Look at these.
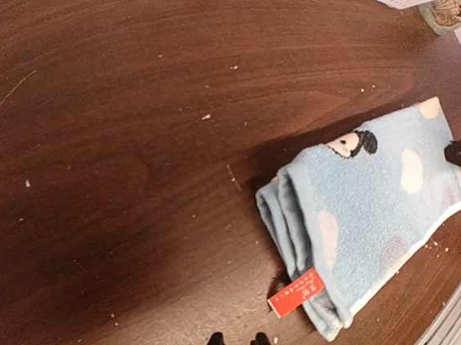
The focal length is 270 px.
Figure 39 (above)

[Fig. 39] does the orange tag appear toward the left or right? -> right
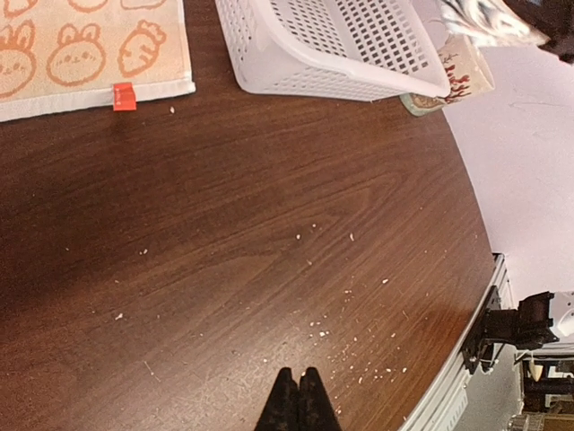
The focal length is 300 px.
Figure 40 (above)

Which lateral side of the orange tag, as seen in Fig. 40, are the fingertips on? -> right
